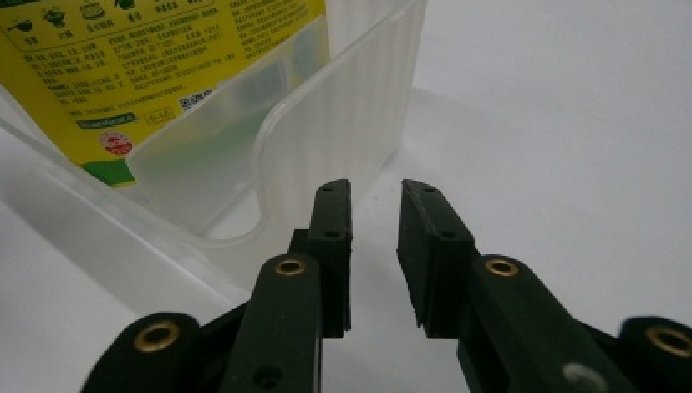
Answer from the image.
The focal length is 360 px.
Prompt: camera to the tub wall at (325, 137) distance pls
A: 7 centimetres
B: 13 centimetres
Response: B: 13 centimetres

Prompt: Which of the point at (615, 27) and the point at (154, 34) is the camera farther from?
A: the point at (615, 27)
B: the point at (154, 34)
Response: A: the point at (615, 27)

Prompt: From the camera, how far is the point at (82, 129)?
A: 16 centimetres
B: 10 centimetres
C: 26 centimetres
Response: A: 16 centimetres

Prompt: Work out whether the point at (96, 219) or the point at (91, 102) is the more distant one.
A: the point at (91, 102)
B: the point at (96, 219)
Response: B: the point at (96, 219)

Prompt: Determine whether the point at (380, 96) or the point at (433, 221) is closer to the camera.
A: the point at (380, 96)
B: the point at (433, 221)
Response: B: the point at (433, 221)

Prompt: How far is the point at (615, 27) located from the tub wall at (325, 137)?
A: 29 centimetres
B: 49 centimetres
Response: A: 29 centimetres

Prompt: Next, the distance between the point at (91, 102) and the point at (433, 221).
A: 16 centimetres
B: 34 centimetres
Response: A: 16 centimetres

